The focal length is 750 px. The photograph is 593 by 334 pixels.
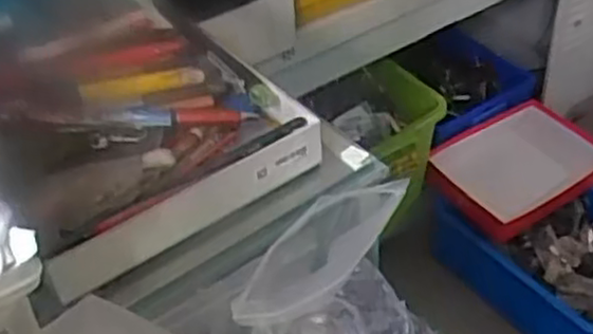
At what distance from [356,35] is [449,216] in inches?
15.81

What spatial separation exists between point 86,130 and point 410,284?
937mm

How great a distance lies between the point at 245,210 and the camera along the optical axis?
0.444 m

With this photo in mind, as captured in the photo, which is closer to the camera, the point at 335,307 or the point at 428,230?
the point at 335,307

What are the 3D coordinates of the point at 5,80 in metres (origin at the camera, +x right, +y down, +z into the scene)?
(-0.174, -0.052, 0.480)

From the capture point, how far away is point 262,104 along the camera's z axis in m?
0.479

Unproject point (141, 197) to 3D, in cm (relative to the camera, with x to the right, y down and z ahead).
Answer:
(-8.4, 1.7, 42.2)

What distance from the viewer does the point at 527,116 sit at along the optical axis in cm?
159.7

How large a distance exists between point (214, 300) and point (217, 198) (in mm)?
57

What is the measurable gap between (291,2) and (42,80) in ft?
2.012

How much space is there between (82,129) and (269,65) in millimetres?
656

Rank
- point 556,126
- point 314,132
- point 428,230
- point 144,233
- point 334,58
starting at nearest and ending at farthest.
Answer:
point 144,233, point 314,132, point 334,58, point 428,230, point 556,126

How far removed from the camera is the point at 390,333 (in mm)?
454

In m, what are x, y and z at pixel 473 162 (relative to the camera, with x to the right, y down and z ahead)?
(0.361, -0.010, 1.502)

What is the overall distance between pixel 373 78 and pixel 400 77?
56 millimetres

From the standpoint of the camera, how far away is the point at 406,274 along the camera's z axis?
1.316m

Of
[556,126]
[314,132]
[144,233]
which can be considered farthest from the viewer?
[556,126]

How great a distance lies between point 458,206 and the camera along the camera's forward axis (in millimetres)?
1416

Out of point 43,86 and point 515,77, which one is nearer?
point 43,86

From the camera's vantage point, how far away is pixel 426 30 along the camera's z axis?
4.307 feet

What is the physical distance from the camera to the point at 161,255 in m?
0.421

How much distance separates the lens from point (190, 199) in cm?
41.9
